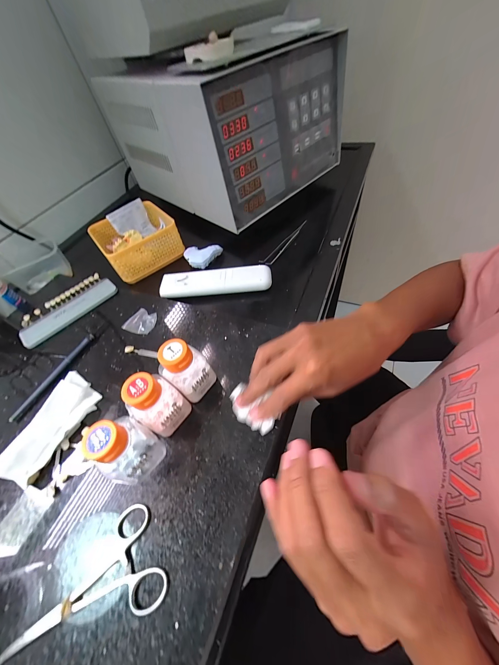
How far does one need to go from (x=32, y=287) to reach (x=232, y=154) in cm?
46.3

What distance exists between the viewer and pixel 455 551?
0.640 ft

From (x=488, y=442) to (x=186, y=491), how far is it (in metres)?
0.25

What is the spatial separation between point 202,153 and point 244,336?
0.29m

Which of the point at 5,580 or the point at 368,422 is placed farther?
the point at 368,422

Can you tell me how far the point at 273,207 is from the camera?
47.2 cm

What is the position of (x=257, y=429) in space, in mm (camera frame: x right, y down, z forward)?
(8, 96, 241)

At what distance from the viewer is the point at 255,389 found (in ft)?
0.80

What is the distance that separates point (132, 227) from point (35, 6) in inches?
19.74

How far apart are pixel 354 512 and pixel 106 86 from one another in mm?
687

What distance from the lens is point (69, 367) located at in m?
0.32

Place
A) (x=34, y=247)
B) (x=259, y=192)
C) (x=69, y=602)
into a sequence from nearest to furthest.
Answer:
(x=69, y=602) < (x=259, y=192) < (x=34, y=247)

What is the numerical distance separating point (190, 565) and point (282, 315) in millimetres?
283

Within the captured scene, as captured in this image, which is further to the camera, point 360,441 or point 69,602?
point 360,441

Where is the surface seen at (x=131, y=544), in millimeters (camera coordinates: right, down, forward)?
(-99, 178, 204)

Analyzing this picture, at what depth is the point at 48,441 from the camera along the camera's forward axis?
257mm

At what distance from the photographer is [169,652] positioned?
0.550 ft

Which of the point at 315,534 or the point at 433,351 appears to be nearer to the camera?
the point at 315,534

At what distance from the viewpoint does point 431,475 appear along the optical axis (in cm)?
24.8

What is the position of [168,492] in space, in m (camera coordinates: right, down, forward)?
(-0.075, 0.148, 0.225)

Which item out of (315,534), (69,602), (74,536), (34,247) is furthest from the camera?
(34,247)

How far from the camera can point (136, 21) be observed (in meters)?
0.33

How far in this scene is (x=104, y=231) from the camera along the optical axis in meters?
0.47
